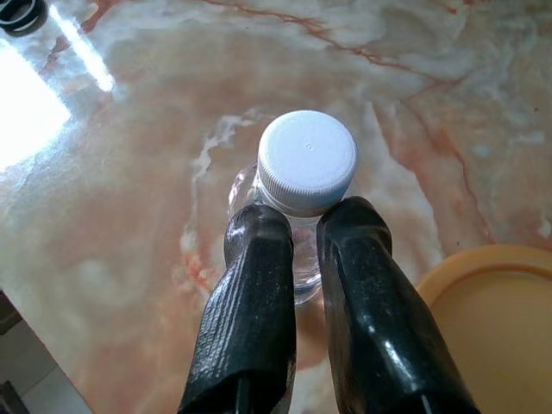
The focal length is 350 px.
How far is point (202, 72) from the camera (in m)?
0.290
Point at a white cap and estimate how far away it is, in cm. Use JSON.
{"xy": [307, 150], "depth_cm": 9.7}
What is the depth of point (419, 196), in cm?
24.6
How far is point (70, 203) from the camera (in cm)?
24.3
